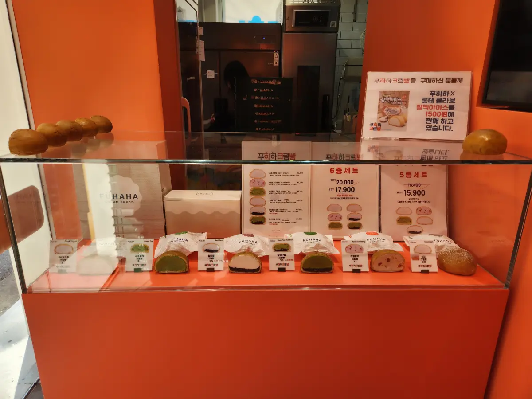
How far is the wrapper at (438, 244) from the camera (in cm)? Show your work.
Edges: (403, 237), (458, 247)
True span ≈ 16.3 cm
Span in pixels = √((458 - 403)² + (247 - 237)²) = 56 px
Focal length ≈ 350 px
Distance from the camera = focal length · true span / span in pixels = 350 · 16.3 / 56 = 101.9 cm
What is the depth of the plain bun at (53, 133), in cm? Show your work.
Edges: (43, 123), (61, 146)
True span ≈ 7.4 cm
Span in pixels = √((61 - 43)² + (146 - 123)²) = 29 px
Distance from the camera = focal length · true span / span in pixels = 350 · 7.4 / 29 = 89.3 cm
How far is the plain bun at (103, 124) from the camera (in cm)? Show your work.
Edges: (90, 117), (112, 130)
True span ≈ 8.2 cm
Span in pixels = √((112 - 90)² + (130 - 117)²) = 26 px
Distance from the camera = focal length · true span / span in pixels = 350 · 8.2 / 26 = 110.4 cm
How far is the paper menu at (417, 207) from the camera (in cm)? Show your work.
Edges: (402, 165), (402, 241)
True span ≈ 23.7 cm
Span in pixels = 241 - 165 = 76 px
Distance from the camera = focal length · true span / span in pixels = 350 · 23.7 / 76 = 109.1 cm
